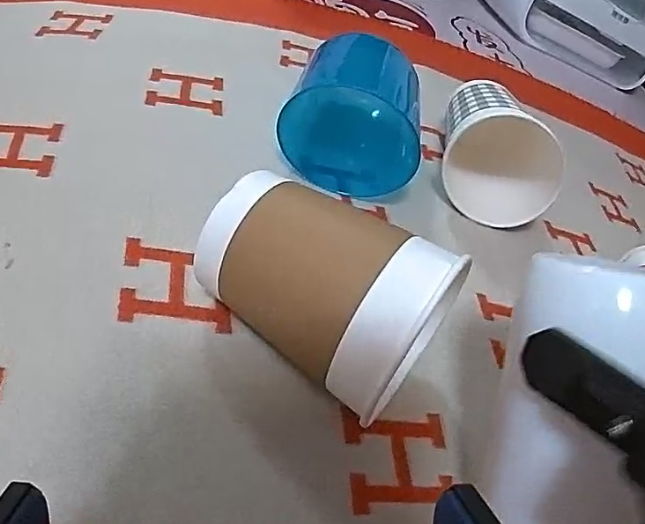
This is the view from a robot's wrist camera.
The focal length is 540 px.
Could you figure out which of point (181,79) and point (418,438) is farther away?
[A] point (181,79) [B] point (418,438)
A
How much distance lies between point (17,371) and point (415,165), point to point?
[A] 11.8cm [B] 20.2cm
B
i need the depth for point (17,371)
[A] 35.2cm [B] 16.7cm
B
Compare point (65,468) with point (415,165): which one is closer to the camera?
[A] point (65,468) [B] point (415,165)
A
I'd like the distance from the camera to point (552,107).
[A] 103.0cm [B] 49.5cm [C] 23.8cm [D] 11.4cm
B
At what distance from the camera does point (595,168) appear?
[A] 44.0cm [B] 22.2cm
A
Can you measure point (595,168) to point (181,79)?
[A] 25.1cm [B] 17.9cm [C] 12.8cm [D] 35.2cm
D
